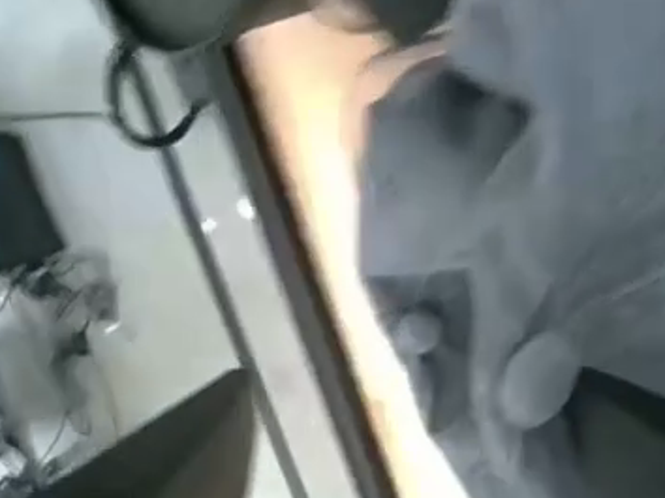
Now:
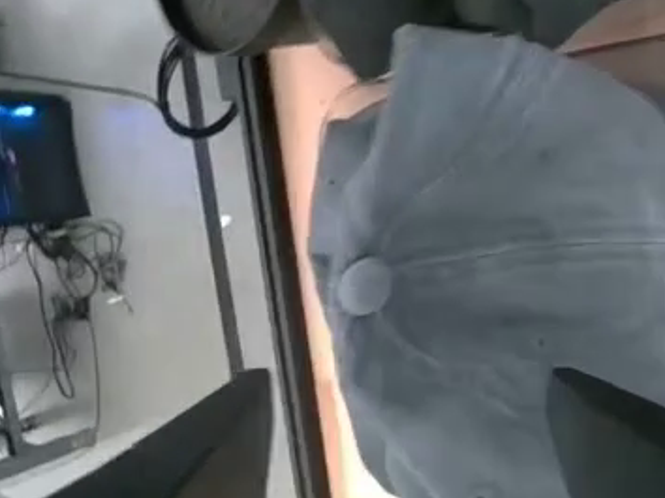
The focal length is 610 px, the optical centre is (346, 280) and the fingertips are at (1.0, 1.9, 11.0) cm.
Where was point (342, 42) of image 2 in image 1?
out of view
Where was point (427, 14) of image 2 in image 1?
out of view
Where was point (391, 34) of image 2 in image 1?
out of view
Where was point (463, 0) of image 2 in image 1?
out of view
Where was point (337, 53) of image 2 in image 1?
[360, 12]
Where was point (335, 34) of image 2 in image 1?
out of view
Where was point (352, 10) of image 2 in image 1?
out of view
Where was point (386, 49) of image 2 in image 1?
out of view
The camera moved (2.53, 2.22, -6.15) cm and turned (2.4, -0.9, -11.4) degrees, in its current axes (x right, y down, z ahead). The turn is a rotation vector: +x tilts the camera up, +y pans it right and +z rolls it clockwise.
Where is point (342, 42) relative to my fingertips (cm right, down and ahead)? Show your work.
Same point in image 1: out of view, so can't triangulate
Estimated depth ≈ 23.2 cm
Right of the camera = (x - centre x) · depth / focal length = (342 - 346) · 23.2 / 610 = -0.2 cm
Down from the camera = (y - centre y) · depth / focal length = (42 - 280) · 23.2 / 610 = -9.1 cm
Offset = (right, down, depth) - fingertips = (-0.2, -9.1, 23.2) - (1.0, 1.9, 11.0) = (-1.2, -11.0, 12.2) cm
Would the fingertips close on that exact spot? no
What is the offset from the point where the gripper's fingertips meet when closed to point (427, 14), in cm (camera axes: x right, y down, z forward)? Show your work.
Same point in image 1: out of view, so can't triangulate
Estimated depth ≈ 22.6 cm
Right of the camera = (x - centre x) · depth / focal length = (427 - 346) · 22.6 / 610 = 3.0 cm
Down from the camera = (y - centre y) · depth / focal length = (14 - 280) · 22.6 / 610 = -9.9 cm
Offset = (right, down, depth) - fingertips = (3.0, -9.9, 22.6) - (1.0, 1.9, 11.0) = (2.0, -11.8, 11.6) cm
Would the fingertips close on that exact spot? no
